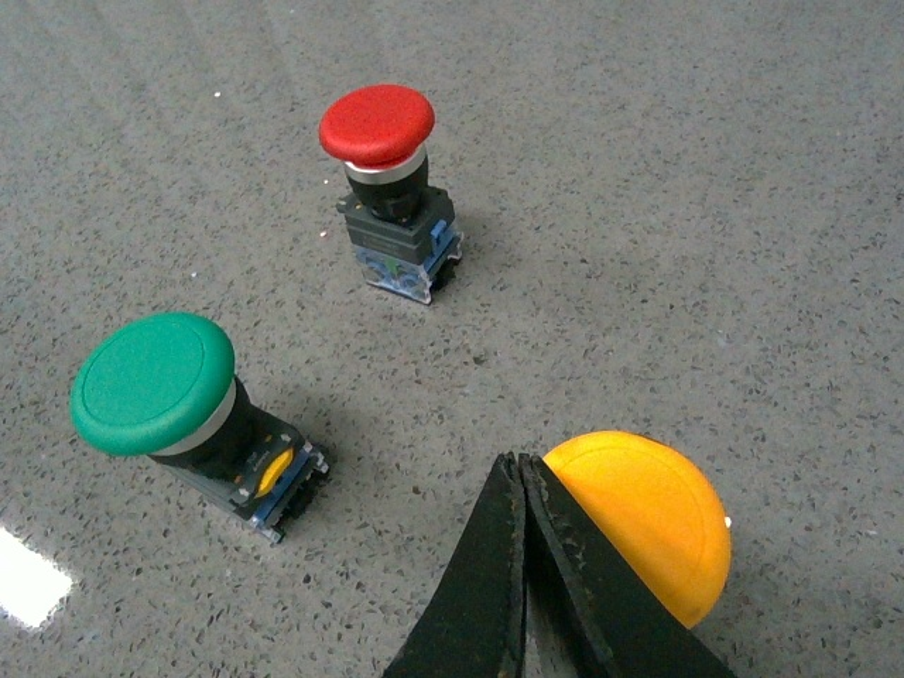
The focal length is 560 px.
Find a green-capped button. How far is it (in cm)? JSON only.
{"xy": [158, 377], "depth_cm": 12.7}
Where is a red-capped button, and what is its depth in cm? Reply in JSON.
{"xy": [377, 123], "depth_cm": 17.8}
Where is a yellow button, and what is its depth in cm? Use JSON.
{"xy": [644, 495], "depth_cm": 10.2}
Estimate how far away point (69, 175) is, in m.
0.305
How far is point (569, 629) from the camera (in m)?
0.068
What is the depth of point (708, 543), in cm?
9.7
